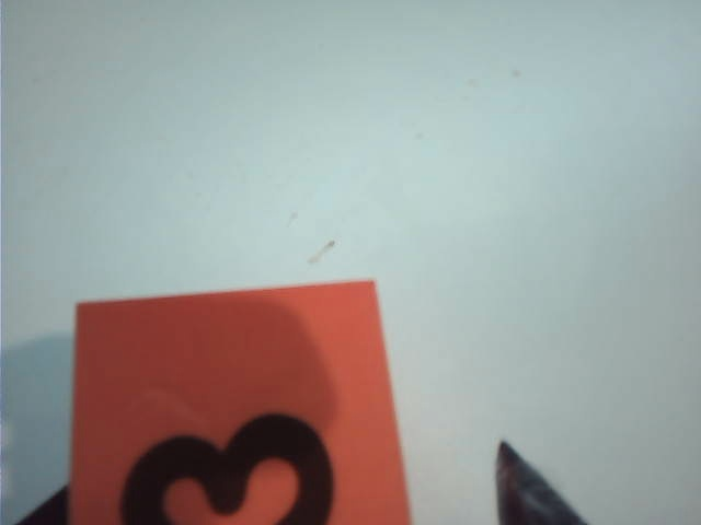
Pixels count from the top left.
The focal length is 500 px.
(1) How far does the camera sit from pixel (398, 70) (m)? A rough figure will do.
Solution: Approximately 0.23 m.
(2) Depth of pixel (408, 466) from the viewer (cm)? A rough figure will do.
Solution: Estimated at 17 cm.
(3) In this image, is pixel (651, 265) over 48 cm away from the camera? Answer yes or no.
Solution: no
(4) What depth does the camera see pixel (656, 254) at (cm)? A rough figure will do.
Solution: Somewhere near 22 cm.
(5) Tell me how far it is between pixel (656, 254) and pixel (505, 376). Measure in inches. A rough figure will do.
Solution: Around 4 in.
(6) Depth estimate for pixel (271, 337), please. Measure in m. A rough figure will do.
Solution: It's 0.08 m away.
